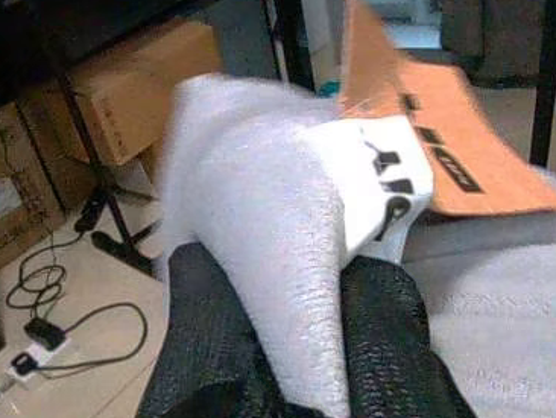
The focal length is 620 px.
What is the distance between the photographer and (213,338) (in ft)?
0.213

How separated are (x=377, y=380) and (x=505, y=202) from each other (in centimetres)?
6.8

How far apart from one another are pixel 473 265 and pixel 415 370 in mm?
60

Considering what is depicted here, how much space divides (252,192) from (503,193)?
64mm

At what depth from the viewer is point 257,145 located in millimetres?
91

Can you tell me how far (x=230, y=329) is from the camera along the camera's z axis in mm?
66

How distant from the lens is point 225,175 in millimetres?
86

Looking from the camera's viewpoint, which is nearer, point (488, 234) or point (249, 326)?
point (249, 326)

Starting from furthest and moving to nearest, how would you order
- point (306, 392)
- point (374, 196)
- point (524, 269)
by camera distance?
point (524, 269), point (374, 196), point (306, 392)

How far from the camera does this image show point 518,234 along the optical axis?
125 mm

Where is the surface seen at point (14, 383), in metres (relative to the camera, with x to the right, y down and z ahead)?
(-0.530, 0.352, 1.216)

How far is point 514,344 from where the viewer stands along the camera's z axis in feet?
0.326

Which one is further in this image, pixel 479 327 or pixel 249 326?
pixel 479 327

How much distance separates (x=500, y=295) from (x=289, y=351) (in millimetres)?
60

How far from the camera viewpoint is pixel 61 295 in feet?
4.674

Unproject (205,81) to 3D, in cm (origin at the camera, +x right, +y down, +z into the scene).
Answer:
(-1.6, -2.9, 13.9)

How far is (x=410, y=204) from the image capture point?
0.086m

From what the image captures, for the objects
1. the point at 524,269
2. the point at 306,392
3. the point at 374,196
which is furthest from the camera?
the point at 524,269

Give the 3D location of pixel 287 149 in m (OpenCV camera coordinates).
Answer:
(0.001, -0.008, 0.089)

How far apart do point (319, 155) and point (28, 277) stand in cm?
158.5

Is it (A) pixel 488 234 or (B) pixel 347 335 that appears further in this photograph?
(A) pixel 488 234

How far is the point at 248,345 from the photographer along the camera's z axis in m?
0.064

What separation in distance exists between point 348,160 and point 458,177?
4.1 cm
